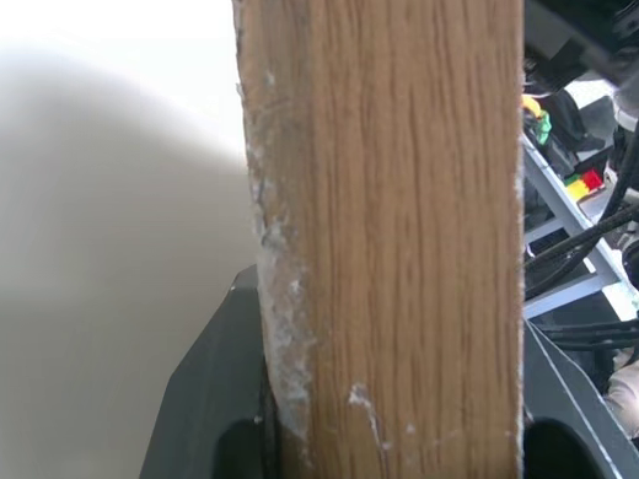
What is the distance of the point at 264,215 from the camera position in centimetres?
6.0

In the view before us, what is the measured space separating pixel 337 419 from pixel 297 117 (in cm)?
3.7

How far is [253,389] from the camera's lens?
6.3 centimetres

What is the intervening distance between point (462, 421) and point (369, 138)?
0.036 metres

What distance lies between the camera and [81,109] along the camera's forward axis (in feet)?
0.450

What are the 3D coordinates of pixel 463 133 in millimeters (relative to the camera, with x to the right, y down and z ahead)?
(17, -13, 59)

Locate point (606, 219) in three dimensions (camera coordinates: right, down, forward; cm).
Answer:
(17.5, -1.2, 30.2)

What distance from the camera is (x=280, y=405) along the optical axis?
6.1cm

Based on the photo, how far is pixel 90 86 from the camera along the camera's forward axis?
0.144 metres

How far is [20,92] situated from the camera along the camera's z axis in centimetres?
12.6

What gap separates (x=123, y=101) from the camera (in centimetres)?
15.0

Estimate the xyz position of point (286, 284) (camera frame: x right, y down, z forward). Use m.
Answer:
(-0.004, 0.005, 0.059)

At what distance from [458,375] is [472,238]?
0.055 feet

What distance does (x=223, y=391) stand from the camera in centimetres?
6.3

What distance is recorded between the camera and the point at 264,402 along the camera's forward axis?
6.2 centimetres

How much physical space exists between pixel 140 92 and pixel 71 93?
0.024 metres
